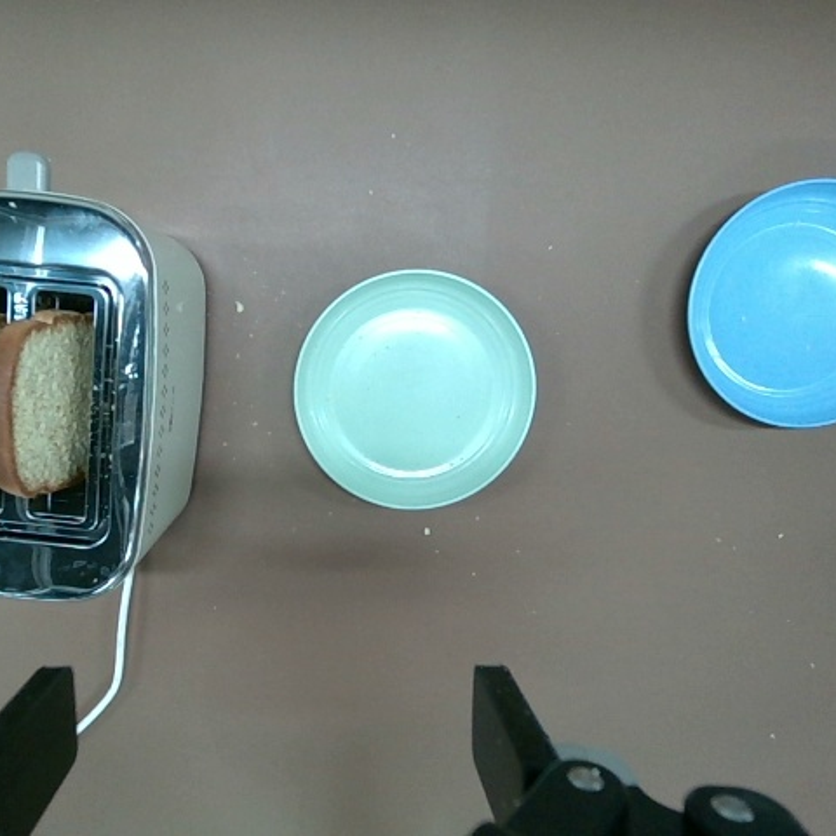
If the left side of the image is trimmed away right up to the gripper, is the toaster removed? yes
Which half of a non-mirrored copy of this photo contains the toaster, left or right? left
